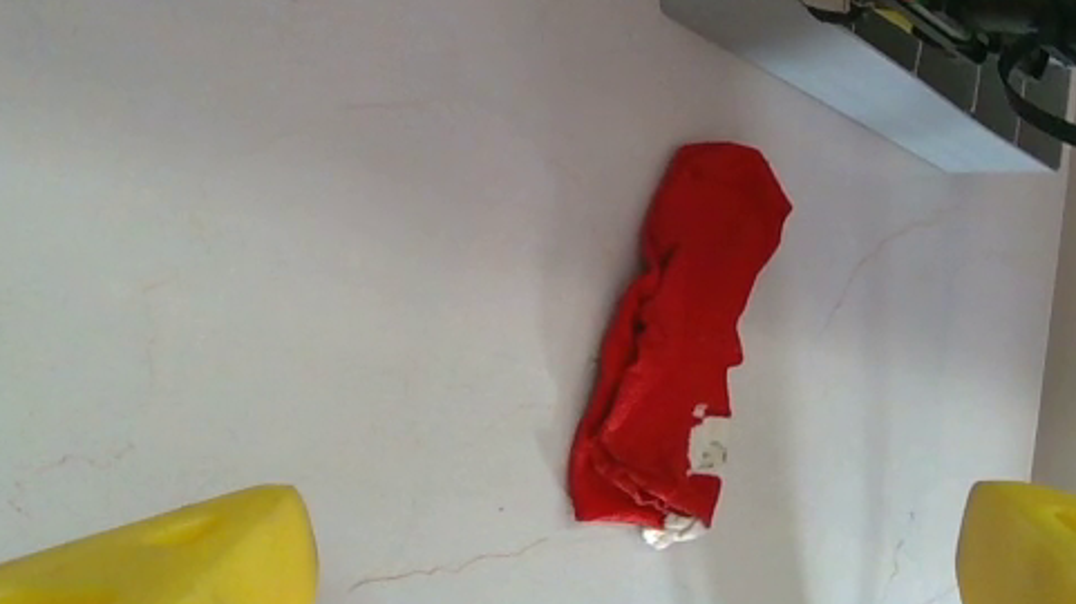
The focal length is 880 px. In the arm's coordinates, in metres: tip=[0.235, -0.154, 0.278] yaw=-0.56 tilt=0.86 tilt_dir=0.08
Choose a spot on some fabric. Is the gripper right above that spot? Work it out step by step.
Fabric: at (716, 215)
Spot straight below the gripper: (93, 332)
Gap right in the picture ≈ 0.284 m
Gap up in the picture ≈ 0.036 m
Picture right, in the arm's axes = (cos(yaw), sin(yaw)) = (cos(-0.56), sin(-0.56)) = (0.847, -0.531)
Picture up, in the arm's axes = (-sin(yaw), cos(yaw)) = (0.531, 0.847)
Move = gap right * picture right + gap up * picture up = 0.284 * (0.847, -0.531) + 0.036 * (0.531, 0.847) = (0.260, -0.120) m
Target = tip + move = (0.235, -0.154) + (0.260, -0.120) = (0.495, -0.274) m
Distance to move = sqrt(0.260^2 + (-0.120)^2) = 0.286 m
Lined up (within 0.02 m)? 0.286 >= 0.02, so no
